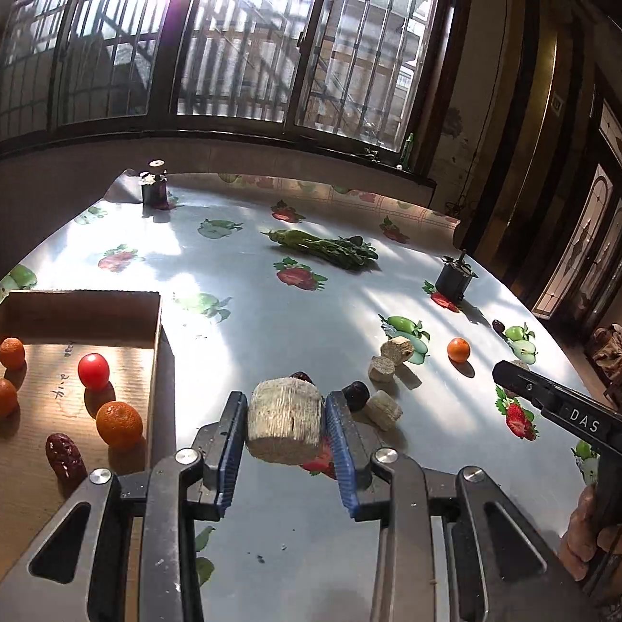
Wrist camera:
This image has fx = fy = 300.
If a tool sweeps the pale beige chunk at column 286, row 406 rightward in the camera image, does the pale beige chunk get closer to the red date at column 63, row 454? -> no
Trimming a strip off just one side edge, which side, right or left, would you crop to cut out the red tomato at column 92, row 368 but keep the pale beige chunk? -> left
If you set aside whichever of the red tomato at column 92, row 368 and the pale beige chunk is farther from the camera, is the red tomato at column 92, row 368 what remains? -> no
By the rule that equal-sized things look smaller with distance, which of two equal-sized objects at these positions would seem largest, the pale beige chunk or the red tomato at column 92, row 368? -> the pale beige chunk
